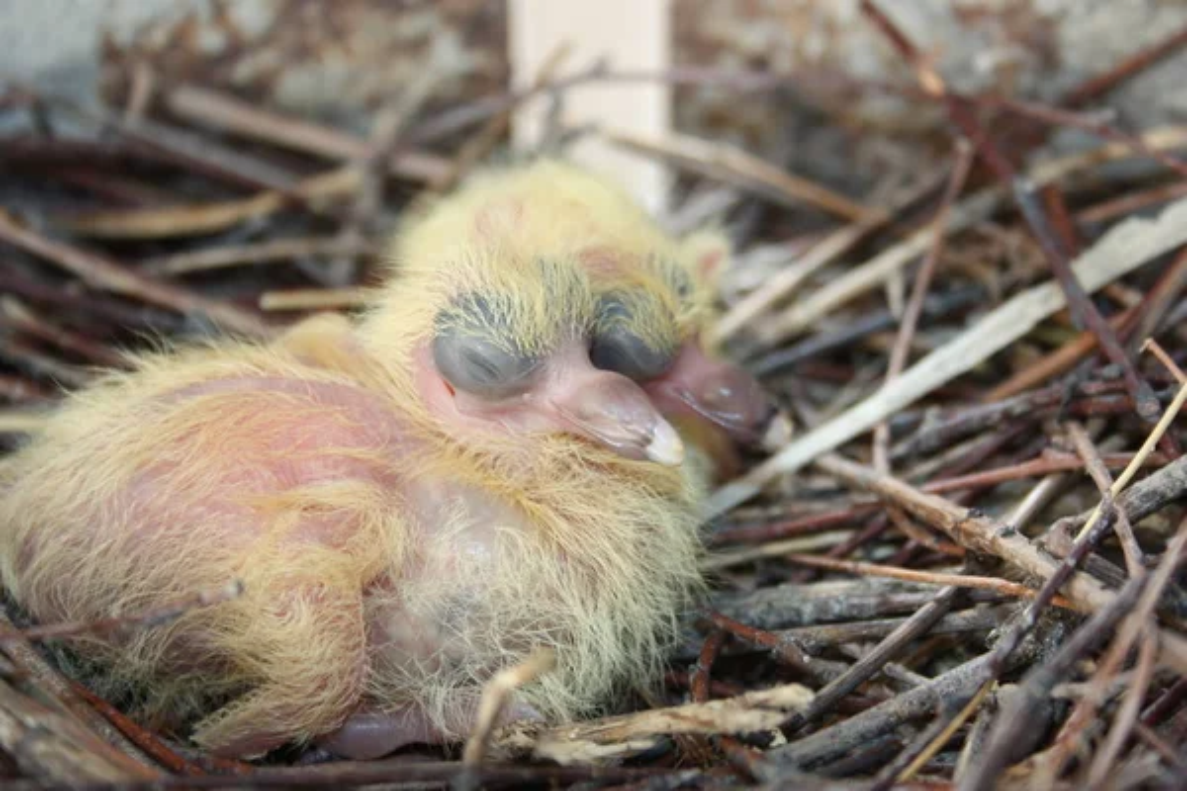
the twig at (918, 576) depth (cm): 22
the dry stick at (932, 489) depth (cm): 24
